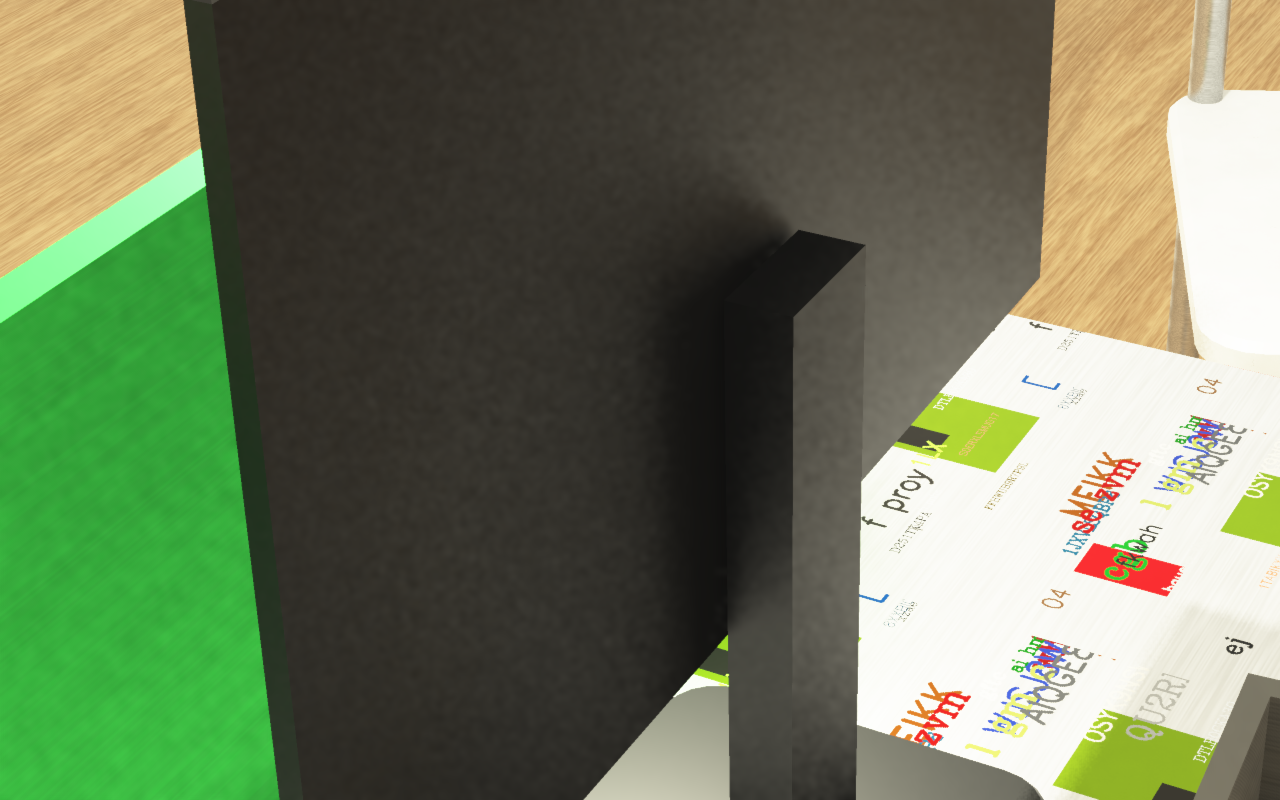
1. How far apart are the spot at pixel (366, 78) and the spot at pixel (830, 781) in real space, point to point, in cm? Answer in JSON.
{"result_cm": 42.5}
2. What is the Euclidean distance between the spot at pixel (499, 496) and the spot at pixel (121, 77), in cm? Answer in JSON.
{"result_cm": 272.0}
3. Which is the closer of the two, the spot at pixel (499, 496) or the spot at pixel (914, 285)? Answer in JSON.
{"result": "spot at pixel (499, 496)"}
